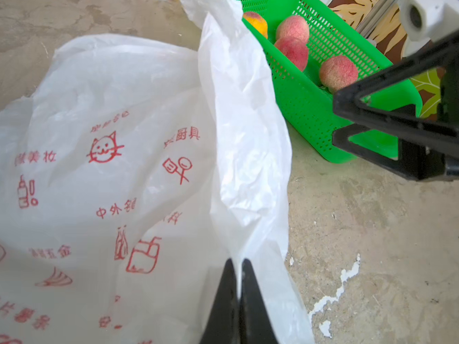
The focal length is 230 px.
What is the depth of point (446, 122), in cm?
12.7
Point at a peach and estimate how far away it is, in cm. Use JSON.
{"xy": [295, 27], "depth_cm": 47.5}
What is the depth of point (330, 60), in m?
0.469
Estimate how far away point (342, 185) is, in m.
0.379
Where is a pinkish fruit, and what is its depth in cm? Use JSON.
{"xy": [338, 71], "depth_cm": 45.5}
